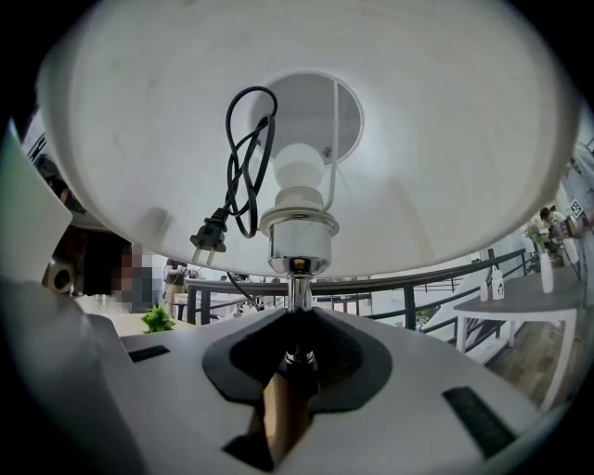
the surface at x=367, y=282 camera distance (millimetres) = 817
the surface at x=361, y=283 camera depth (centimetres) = 81
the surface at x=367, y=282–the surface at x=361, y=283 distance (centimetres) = 4
